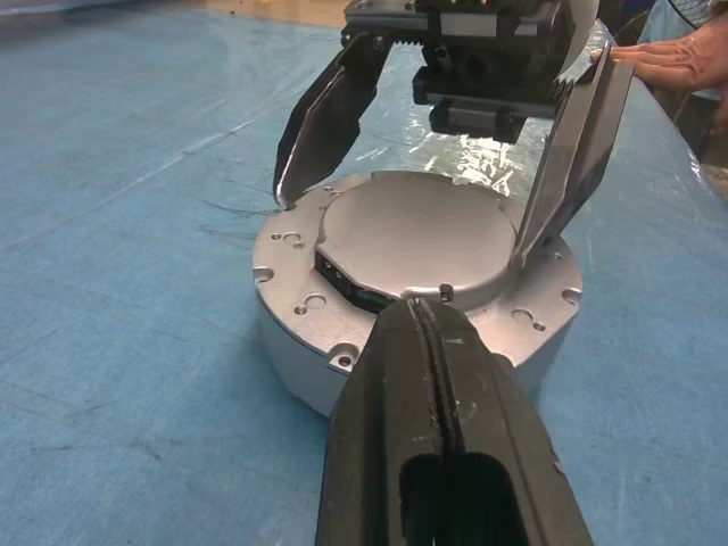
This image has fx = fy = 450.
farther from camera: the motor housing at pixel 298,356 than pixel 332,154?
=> no
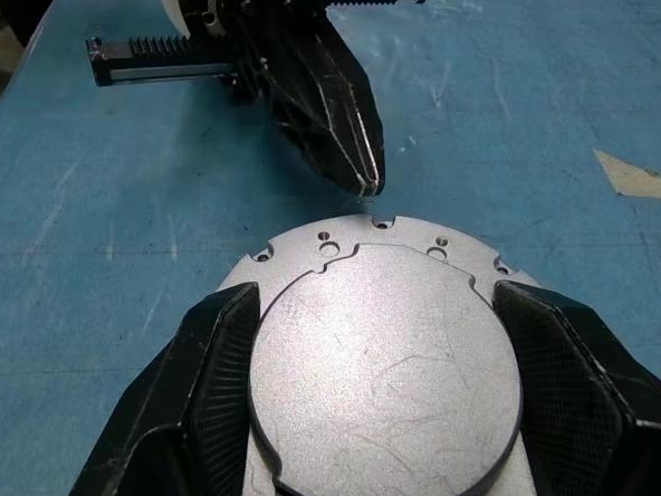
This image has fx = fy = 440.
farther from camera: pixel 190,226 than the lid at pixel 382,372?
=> yes
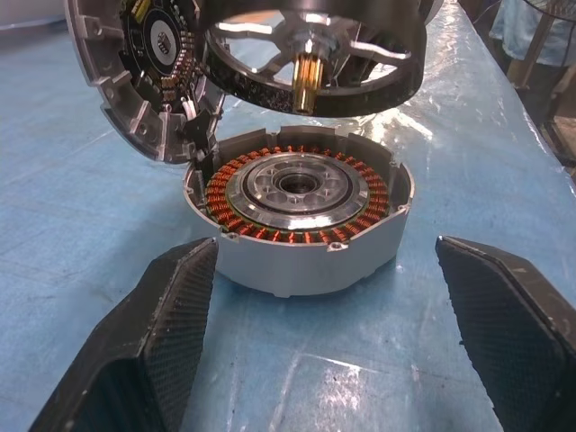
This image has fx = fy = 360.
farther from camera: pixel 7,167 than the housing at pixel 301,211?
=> yes
